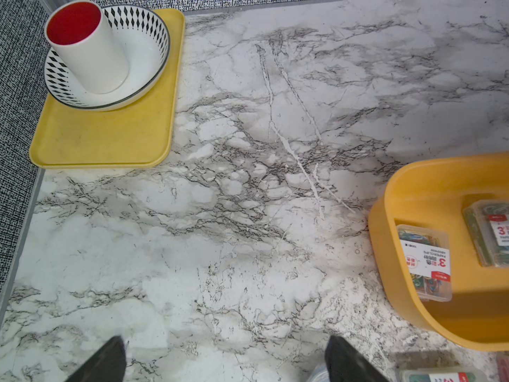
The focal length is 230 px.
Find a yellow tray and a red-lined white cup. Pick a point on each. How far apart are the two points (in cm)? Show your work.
Yellow tray: at (124, 137), depth ≈ 35.3 cm
Red-lined white cup: at (77, 31), depth ≈ 32.8 cm
Difference across the image ≈ 14.2 cm
Depth difference = 35.3 − 32.8 = 2.5 cm
Straight-line distance = √(difference across the image² + depth difference²) = √(14.2² + 2.5²) = 14.4 cm
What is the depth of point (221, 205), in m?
0.310
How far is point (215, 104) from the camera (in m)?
0.361
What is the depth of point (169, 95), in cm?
36.9
